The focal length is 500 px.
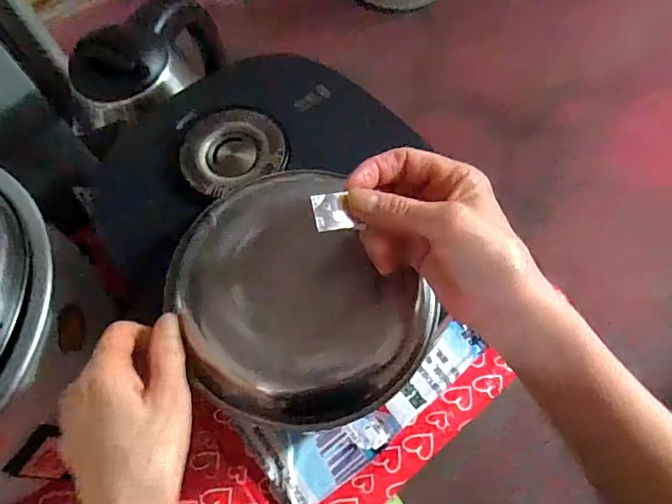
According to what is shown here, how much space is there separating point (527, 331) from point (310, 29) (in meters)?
1.674

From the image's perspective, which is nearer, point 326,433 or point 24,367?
point 24,367

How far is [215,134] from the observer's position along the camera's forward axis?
0.406 meters

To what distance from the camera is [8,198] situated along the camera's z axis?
42.3 cm

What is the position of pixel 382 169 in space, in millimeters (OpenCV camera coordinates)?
(28, -49, 296)

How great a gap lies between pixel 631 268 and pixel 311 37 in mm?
1262

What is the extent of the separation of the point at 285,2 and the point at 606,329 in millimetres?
1484

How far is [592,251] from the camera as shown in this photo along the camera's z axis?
1.482 m

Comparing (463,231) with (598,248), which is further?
(598,248)

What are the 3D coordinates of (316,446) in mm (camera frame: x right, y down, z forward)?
(-22, 211, 537)

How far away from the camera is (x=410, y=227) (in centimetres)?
26.9

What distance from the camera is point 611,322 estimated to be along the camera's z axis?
1.502 meters

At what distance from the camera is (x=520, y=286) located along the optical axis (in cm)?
26.1

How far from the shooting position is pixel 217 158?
398 millimetres

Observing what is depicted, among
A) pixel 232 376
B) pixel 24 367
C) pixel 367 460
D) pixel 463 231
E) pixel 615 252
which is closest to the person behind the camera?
pixel 463 231

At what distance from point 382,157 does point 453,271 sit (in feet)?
0.263

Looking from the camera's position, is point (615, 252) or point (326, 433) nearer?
point (326, 433)

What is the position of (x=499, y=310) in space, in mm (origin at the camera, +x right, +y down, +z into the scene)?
(90, 32, 272)

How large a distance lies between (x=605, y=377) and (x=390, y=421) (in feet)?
1.013

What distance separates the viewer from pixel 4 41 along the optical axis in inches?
20.83

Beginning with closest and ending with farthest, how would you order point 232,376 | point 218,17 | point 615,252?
1. point 232,376
2. point 615,252
3. point 218,17

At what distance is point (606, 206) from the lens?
1419 mm

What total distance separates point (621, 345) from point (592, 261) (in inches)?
10.63
